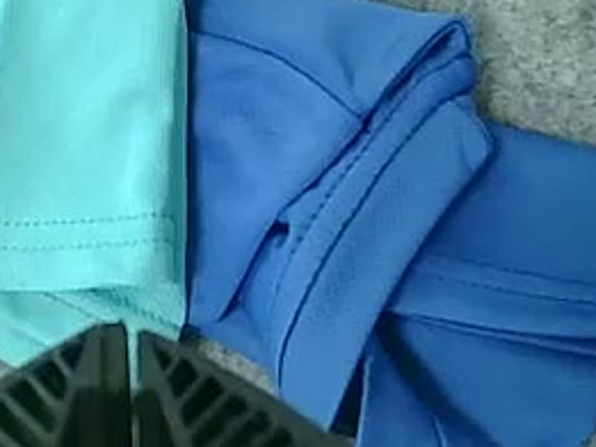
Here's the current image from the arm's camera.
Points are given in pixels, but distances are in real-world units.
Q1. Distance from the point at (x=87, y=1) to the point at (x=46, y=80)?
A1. 2.3cm

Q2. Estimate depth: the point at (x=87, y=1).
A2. 26.0cm

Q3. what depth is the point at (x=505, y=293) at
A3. 24.6cm

